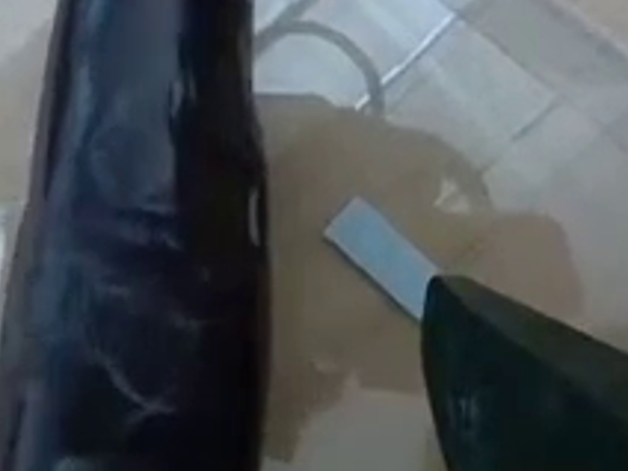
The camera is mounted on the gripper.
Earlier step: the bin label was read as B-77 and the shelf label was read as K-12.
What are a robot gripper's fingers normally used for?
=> Gripping and holding objects
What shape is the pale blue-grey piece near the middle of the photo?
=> It looks like a flat, narrow rectangle.
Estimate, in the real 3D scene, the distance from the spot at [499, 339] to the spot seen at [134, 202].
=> 4.7 cm
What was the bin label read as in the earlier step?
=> The bin label was read as B-77.
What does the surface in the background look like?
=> Pale with straight lines and a brown patch
